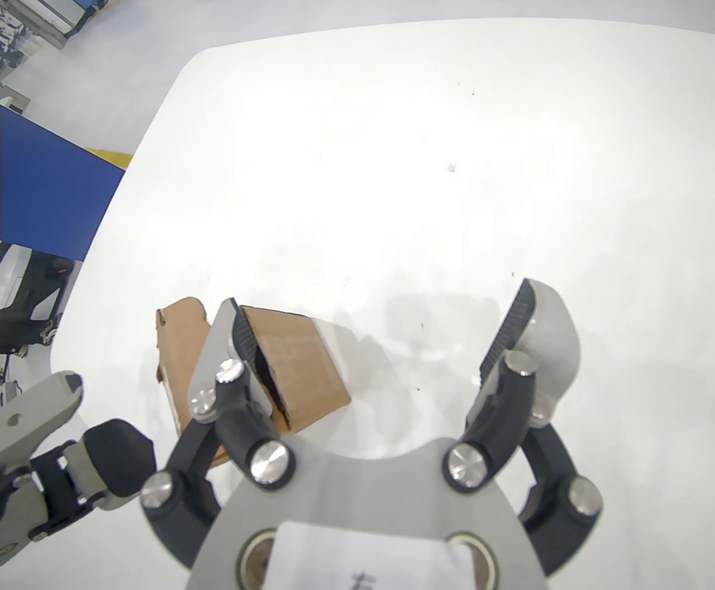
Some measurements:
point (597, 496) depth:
6.2 centimetres
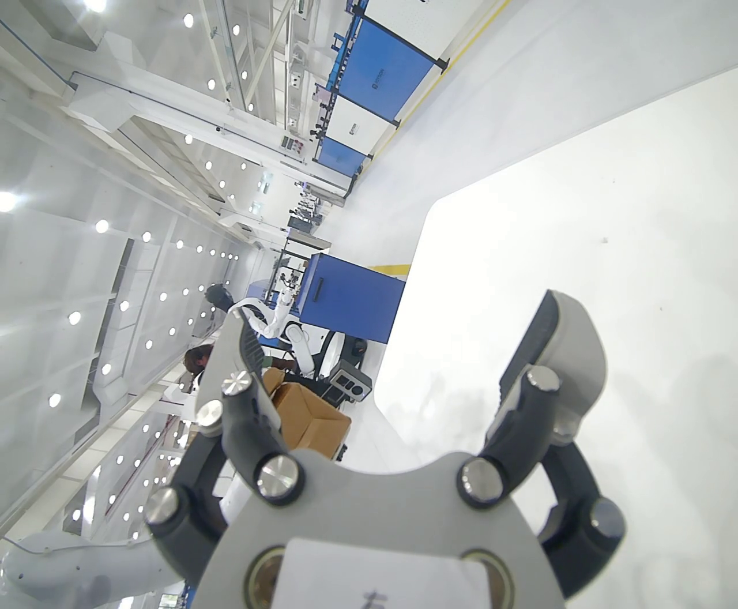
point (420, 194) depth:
274.2 centimetres
